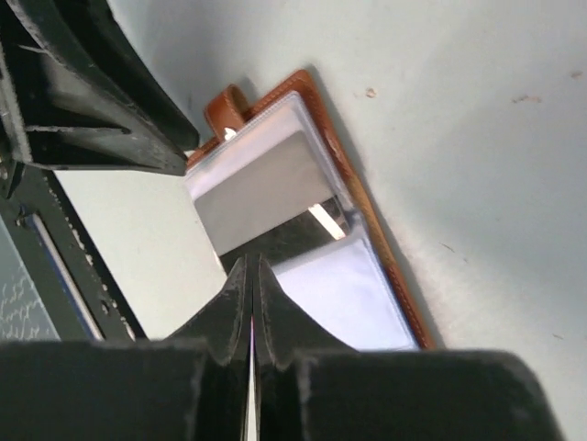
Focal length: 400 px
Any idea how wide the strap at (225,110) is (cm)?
2.4

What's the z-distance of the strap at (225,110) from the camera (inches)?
8.2

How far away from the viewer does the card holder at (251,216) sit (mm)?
218

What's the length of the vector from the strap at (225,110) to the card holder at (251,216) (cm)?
5.8

